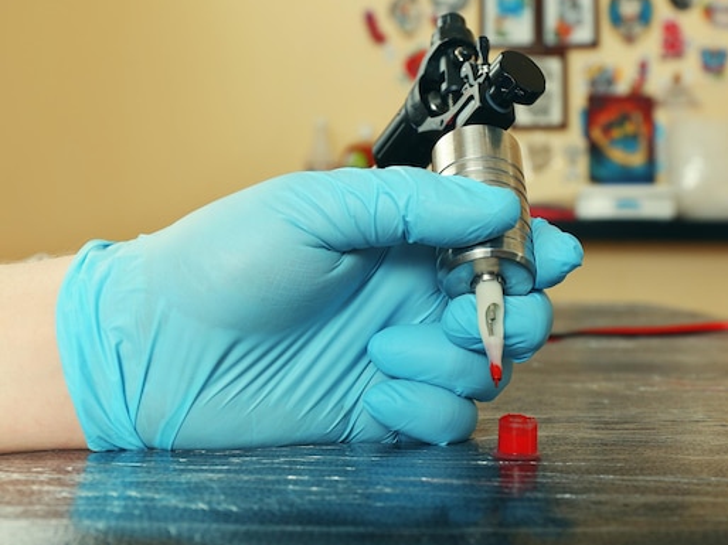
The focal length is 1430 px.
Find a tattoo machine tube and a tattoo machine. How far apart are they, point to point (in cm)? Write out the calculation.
Tattoo machine tube: at (497, 171), depth ≈ 42.4 cm
Tattoo machine: at (472, 149), depth ≈ 42.4 cm
Offset in the image plane ≈ 1.0 cm
Depth offset = 42.4 − 42.4 = 0.0 cm
Distance = √(offset in the image plane² + depth offset²) = √(1.0² + 0.0²) = 1.0 cm
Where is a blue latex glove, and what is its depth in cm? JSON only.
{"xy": [295, 317], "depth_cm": 43.0}
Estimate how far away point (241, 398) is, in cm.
43.0
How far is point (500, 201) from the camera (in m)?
0.410
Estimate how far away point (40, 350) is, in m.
0.431
